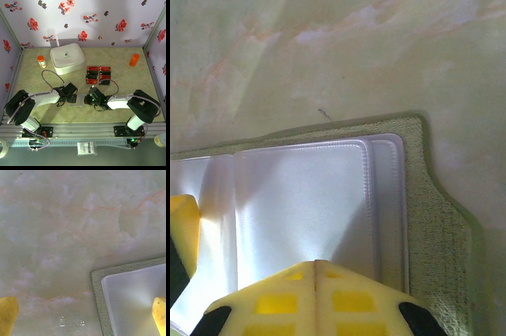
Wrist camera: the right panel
### What is the olive-green wallet seen at (x=441, y=238)'s position relative to the fingertips, in the tool frame?
Right: 4 cm, up: 2 cm and back: 1 cm.

